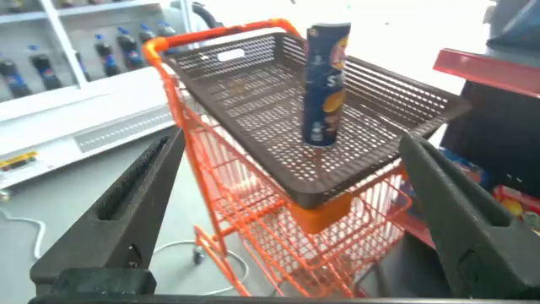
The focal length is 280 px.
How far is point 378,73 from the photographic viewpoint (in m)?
0.559

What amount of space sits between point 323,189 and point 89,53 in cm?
160.4

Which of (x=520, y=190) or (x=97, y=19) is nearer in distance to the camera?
(x=520, y=190)

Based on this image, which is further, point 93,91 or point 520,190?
point 93,91

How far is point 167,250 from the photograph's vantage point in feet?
3.715

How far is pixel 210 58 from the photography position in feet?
2.276

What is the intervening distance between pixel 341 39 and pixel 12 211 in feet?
5.491

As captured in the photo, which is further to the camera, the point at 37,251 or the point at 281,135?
the point at 37,251

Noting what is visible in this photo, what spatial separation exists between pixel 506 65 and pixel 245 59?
540 millimetres

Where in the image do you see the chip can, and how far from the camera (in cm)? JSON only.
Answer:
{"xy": [326, 84], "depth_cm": 41.5}

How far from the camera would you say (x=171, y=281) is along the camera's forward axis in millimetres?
1034

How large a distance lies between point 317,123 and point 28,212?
1514mm

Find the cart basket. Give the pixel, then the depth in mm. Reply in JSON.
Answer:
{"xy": [236, 93], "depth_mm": 646}

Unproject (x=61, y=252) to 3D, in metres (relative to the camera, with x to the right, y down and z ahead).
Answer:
(-0.052, 0.024, 0.068)

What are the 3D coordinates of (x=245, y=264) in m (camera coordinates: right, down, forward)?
(-0.104, 0.417, 1.074)

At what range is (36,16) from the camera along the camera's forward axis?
1217mm

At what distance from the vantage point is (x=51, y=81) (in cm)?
136.5

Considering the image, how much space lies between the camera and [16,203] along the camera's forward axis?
1347mm

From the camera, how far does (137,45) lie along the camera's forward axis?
1.538 m
